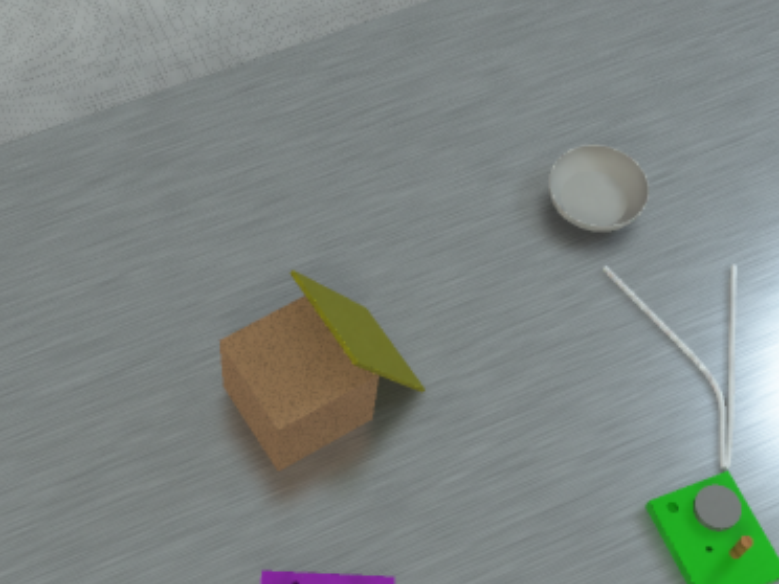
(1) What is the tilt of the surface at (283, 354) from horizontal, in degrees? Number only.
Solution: 0
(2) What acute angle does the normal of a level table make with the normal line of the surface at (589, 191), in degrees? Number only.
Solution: 0
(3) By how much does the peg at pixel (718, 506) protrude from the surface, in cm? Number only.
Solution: 0.8
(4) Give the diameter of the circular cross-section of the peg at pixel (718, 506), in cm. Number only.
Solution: 3.7
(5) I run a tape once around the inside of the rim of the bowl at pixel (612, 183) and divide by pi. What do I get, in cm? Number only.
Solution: 8.7
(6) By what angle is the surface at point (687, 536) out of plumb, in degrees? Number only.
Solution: 90
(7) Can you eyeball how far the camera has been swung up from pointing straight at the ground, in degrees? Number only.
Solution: 30
